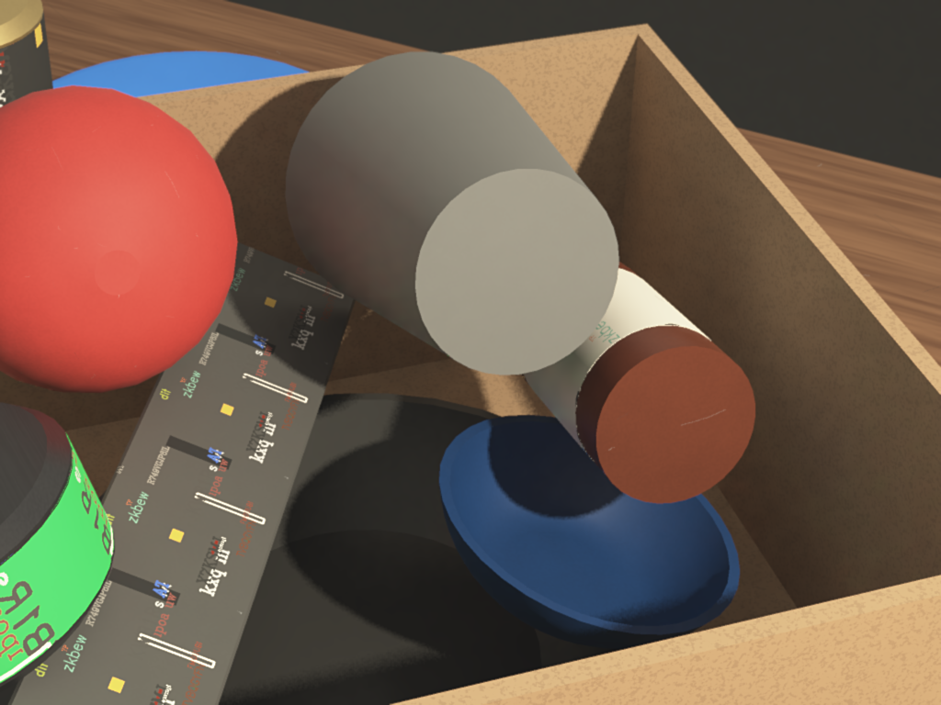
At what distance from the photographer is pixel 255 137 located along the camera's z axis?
59.2 centimetres

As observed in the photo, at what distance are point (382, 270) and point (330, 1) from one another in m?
2.501

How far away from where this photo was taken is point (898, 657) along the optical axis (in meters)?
0.423

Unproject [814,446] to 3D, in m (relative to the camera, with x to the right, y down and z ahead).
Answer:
(0.097, 0.027, 0.544)

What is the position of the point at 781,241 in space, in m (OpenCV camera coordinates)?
(0.087, -0.031, 0.541)

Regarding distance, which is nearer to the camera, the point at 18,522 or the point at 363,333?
the point at 18,522

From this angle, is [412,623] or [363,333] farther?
[363,333]

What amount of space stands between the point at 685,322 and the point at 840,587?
93 millimetres

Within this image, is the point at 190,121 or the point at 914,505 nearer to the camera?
the point at 914,505

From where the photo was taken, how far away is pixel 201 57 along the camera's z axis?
80.0cm

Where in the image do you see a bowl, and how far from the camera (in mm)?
(580, 539), 546 mm

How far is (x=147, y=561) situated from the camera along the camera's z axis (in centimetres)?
46.8

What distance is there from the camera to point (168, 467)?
0.495 metres

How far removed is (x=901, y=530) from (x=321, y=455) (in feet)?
0.587

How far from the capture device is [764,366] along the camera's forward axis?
22.35 inches

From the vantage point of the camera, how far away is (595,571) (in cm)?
53.6

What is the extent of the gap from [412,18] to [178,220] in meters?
2.456

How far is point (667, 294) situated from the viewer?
0.631 metres
